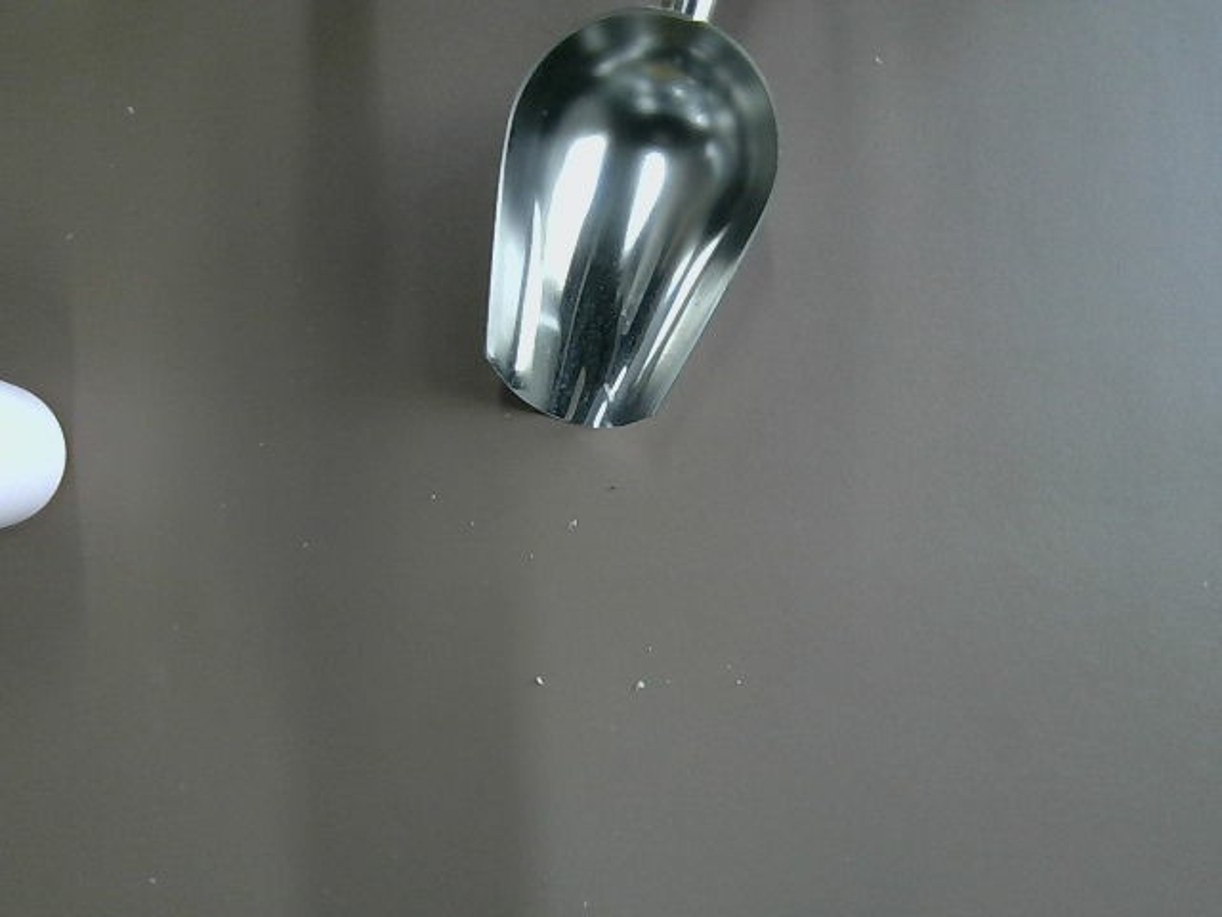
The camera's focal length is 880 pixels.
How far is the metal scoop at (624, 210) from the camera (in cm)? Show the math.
Physical size: about 9.2 cm
Opposite edges: (498, 197), (754, 224)
Size in pixels = sqrt((754 - 498)^2 + (224 - 197)^2) = 257 px
Depth = focal length * physical size / size in pixels = 880 * 9.2 / 257 = 31.5 cm
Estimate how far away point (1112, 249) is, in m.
0.345
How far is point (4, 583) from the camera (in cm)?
35.2
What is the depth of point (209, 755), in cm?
34.7
